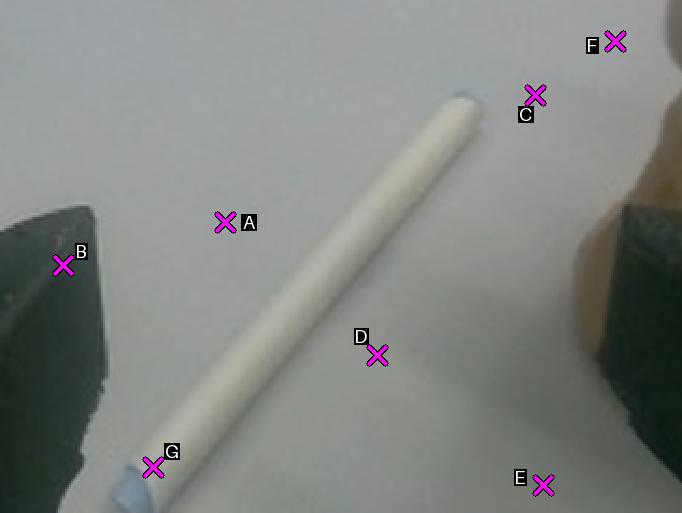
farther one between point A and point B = point A
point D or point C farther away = point C
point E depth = 17 cm
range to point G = 17 cm
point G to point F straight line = 19 cm
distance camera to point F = 26 cm
